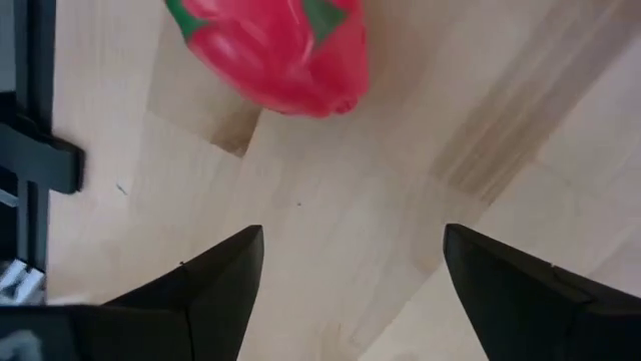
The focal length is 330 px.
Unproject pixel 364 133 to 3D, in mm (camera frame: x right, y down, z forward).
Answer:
(15, -18, 121)

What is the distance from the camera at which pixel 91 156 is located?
0.153 metres

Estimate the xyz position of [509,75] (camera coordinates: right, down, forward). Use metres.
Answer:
(0.060, -0.034, 0.103)

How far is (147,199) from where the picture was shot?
0.157m

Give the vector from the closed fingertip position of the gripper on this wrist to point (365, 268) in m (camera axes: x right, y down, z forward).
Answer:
(0.009, 0.020, 0.037)

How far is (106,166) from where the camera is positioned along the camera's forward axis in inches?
6.05

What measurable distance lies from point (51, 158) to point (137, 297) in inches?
5.38

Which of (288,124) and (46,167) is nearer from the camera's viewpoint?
(288,124)

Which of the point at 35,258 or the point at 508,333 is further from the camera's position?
the point at 35,258

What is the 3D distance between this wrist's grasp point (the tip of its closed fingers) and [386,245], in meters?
0.035

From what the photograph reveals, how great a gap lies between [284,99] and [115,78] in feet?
0.296

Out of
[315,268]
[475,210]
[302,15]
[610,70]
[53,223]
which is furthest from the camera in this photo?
[53,223]

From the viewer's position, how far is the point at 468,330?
14.9 centimetres

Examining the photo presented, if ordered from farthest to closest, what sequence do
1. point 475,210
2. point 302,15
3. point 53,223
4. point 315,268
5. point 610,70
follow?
point 53,223 → point 315,268 → point 475,210 → point 610,70 → point 302,15

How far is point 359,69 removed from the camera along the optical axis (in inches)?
3.51

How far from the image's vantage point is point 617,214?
113 mm

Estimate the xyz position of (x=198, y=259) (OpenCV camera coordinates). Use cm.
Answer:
(-3.0, 1.9, 7.8)

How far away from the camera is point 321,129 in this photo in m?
0.123

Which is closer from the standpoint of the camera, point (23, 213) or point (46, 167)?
point (46, 167)

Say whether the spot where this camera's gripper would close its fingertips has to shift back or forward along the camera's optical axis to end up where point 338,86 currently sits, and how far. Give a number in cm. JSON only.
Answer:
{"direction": "back", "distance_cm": 2.2}

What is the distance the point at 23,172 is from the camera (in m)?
0.161

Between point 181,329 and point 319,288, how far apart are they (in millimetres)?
106

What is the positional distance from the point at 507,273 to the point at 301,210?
0.084 meters

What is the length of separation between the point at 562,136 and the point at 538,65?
2.6 centimetres

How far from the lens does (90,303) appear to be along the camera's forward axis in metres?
0.202

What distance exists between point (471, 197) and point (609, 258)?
5.7 centimetres

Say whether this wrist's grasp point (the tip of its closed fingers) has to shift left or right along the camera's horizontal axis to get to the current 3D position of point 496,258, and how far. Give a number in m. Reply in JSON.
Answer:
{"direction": "right", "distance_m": 0.032}
